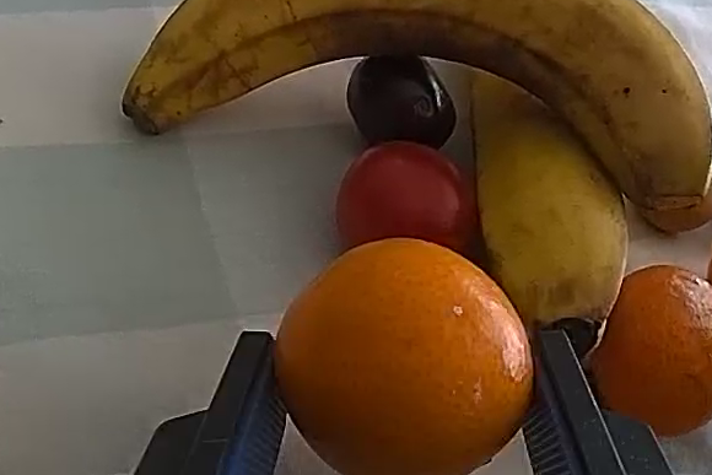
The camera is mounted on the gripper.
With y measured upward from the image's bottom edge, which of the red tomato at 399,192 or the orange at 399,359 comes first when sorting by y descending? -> The red tomato
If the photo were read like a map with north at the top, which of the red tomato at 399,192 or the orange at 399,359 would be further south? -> The orange
